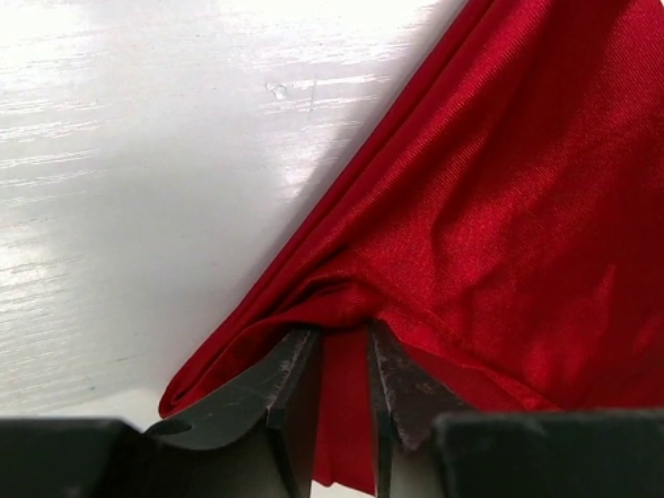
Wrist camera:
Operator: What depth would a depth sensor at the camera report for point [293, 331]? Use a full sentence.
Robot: Relative to the camera, point [293, 331] sits at a depth of 143 mm.
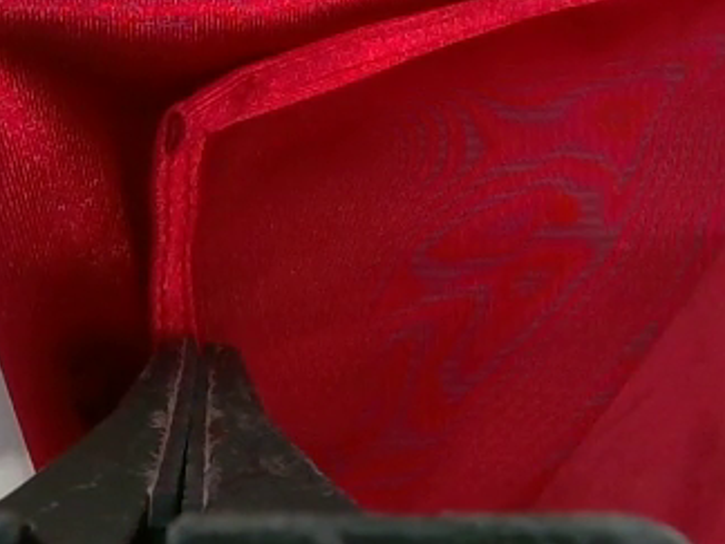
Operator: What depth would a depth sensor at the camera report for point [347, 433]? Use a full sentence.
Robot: Relative to the camera, point [347, 433] sits at a depth of 181 mm.
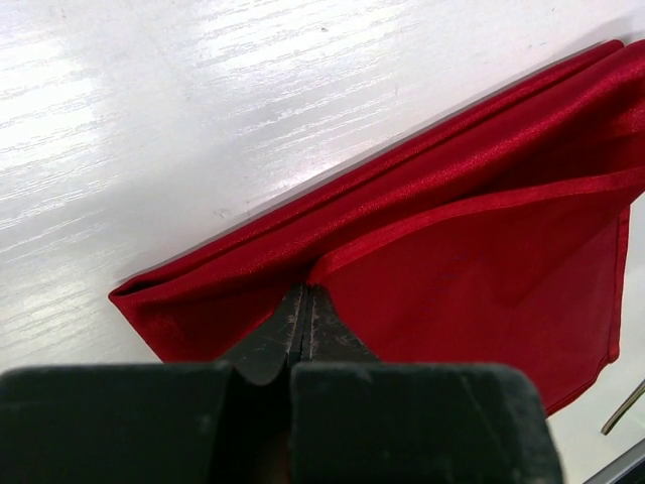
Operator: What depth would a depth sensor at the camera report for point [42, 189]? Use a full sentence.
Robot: Relative to the camera, point [42, 189] sits at a depth of 110 mm.
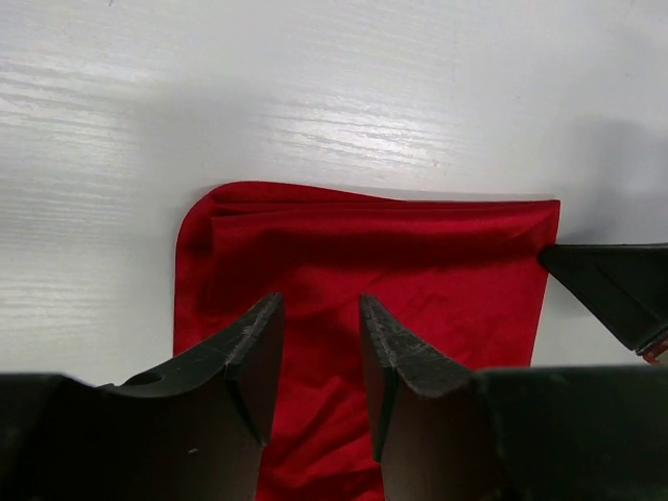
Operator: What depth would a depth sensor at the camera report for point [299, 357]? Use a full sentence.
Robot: Relative to the camera, point [299, 357] sits at a depth of 238 mm.
